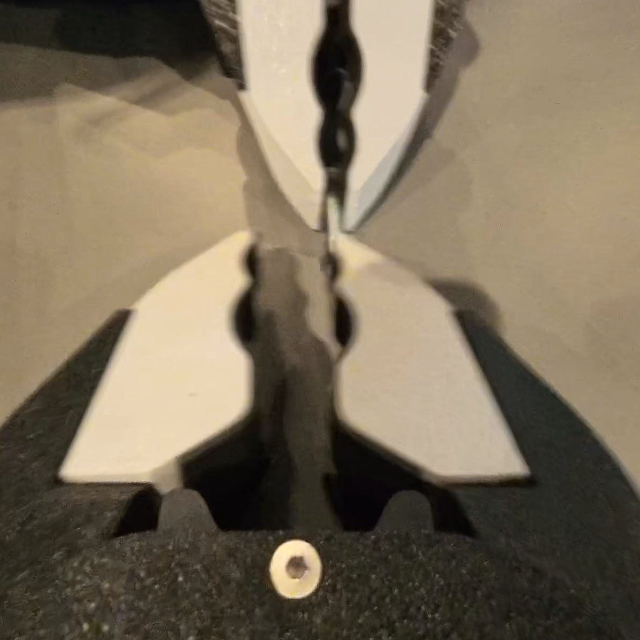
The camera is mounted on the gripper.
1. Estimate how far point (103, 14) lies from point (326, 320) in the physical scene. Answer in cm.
20.2 centimetres
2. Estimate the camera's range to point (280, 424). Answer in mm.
148 millimetres
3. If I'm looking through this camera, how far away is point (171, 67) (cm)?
19.3 centimetres
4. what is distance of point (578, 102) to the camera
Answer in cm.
19.4 centimetres
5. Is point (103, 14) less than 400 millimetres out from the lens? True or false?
true
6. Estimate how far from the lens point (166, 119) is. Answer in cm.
18.4 centimetres
